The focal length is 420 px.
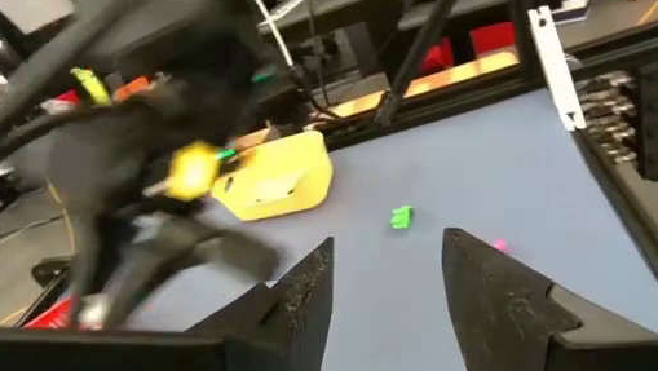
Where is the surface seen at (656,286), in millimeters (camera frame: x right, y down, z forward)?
(229, 71, 285)

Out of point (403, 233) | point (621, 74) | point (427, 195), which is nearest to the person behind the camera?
point (403, 233)

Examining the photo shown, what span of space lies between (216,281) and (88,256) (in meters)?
0.258

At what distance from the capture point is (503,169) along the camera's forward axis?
17.61 inches

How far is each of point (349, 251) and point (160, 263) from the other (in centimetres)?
23.3

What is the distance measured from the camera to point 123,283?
25.5 cm

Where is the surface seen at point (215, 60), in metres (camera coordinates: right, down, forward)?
(-0.062, -0.069, 0.230)

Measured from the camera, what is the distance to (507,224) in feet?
1.264

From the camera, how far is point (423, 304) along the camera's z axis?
354 mm

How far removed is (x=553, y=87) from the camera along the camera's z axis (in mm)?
467

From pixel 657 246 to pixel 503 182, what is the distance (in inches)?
5.86

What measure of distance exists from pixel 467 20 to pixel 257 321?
0.844 m

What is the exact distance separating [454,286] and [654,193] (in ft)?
5.272

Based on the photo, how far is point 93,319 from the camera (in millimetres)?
255

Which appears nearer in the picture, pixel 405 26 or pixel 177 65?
pixel 177 65

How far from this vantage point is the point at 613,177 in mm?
377

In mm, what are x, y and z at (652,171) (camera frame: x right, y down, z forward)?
(452, -20, 565)

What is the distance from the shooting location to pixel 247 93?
0.265 metres

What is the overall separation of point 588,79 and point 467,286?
0.570m

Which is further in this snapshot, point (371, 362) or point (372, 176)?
point (372, 176)

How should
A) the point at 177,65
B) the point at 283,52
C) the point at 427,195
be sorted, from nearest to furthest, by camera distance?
1. the point at 177,65
2. the point at 427,195
3. the point at 283,52

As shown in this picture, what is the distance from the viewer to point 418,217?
0.443 metres

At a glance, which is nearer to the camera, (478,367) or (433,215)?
(478,367)
